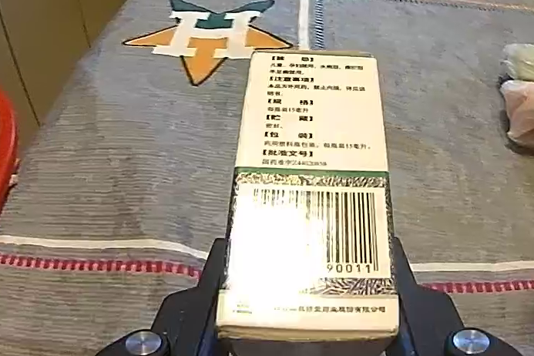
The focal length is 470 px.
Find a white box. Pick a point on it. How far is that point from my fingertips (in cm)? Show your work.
Where the fingertips would meet: at (305, 251), depth: about 13.1 cm
White box: at (311, 187), depth: about 10.1 cm
Forward = object depth - fingertip depth = 10.1 - 13.1 = -3.0 cm
Right of the fingertips: about 0.1 cm
Down from the fingertips: about -2.2 cm
Total distance = sqrt(forward^2 + right^2 + down^2) = sqrt((-3.0)^2 + 0.1^2 + (-2.2)^2) = 3.7 cm
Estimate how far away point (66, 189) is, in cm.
18.7
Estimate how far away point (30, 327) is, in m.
0.138
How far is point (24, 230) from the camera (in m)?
0.168
